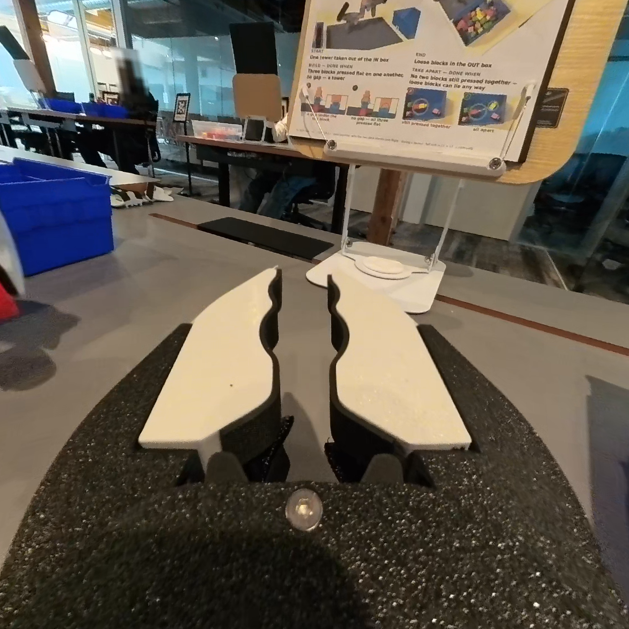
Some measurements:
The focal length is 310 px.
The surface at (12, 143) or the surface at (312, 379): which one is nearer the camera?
surface at (312, 379)
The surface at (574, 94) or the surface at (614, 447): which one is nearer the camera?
surface at (614, 447)
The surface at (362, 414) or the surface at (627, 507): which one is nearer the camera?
surface at (362, 414)
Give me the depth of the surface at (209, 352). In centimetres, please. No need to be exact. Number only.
8
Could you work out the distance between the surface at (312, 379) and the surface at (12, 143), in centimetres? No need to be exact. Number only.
524
